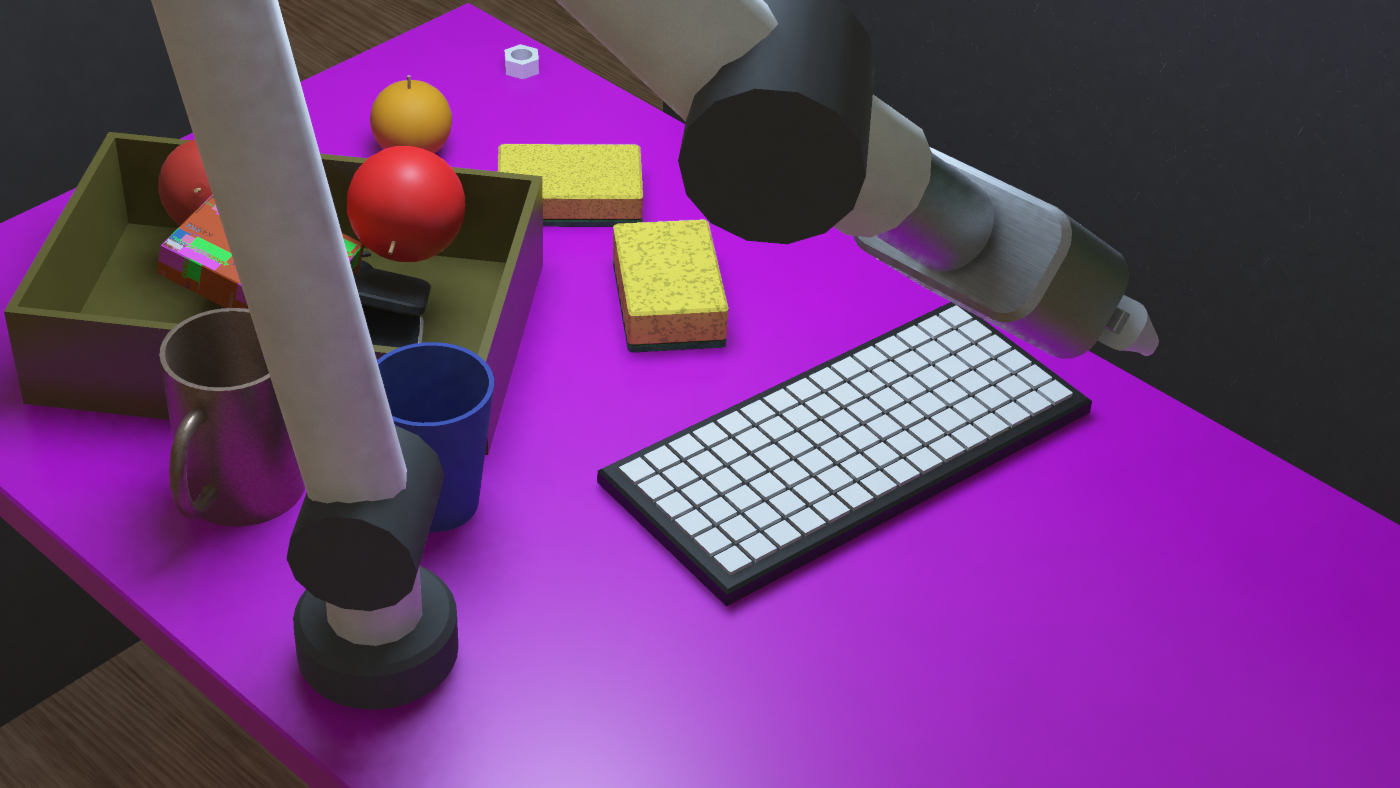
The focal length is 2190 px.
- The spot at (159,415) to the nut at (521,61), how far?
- 0.46 m
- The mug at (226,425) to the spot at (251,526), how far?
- 0.08 m
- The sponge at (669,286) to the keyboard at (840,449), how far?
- 0.18 m
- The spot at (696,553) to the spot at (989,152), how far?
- 0.64 m
